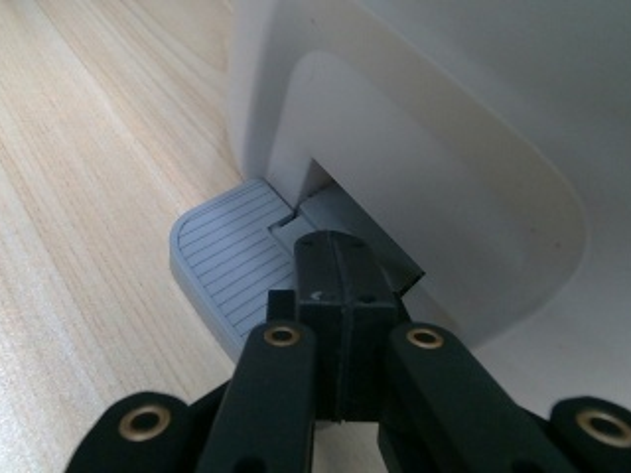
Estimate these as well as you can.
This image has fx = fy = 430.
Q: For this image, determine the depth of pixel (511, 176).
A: 6.9 cm
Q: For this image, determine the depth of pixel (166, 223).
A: 12.4 cm
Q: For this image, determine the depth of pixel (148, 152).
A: 13.6 cm
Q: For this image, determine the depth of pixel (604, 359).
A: 7.5 cm
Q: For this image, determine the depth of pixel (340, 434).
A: 10.1 cm
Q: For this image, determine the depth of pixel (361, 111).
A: 8.8 cm
